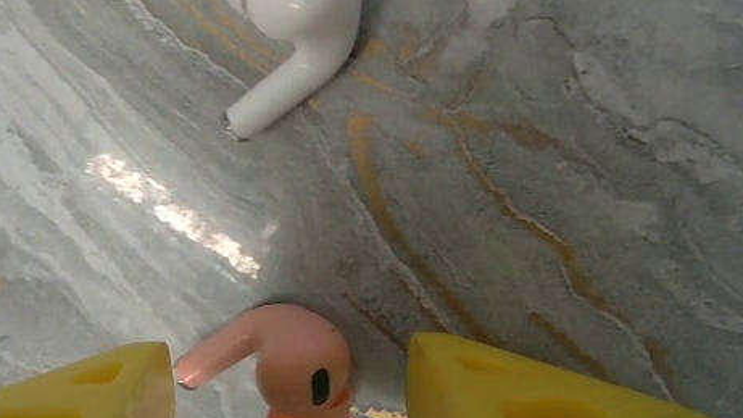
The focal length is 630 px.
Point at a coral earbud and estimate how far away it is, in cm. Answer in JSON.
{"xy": [289, 373], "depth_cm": 9.6}
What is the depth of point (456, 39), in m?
0.091
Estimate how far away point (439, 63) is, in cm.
9.3
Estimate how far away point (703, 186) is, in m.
0.082
